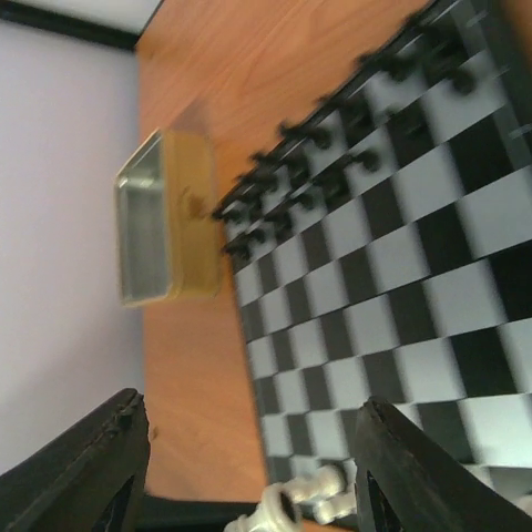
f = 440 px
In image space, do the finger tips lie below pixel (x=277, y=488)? No.
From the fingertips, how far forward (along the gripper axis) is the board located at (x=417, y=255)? The axial distance from the jaws to the board located at (x=417, y=255) is 0.146 metres.
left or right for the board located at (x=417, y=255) With respect to the fingers, the board located at (x=417, y=255) is located on the right.
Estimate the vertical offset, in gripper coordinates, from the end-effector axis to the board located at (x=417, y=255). The up/down move of the end effector in its own frame that lines it up with the board located at (x=417, y=255) is 0.034 metres down.
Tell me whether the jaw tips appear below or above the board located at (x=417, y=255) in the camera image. The jaw tips appear below the board located at (x=417, y=255) in the camera image.
